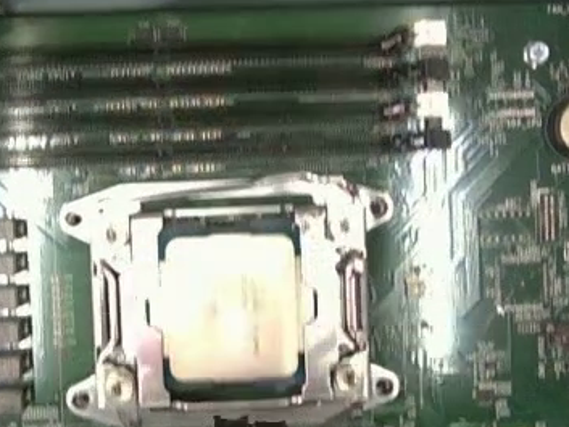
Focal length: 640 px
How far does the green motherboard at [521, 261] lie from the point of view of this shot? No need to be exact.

21 cm

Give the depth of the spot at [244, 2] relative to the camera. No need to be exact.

20 cm

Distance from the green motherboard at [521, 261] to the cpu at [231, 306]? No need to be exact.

9 cm

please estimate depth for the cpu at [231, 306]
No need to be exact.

19 cm

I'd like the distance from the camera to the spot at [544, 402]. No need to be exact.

21 cm

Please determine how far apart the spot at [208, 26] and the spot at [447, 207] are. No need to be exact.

9 cm

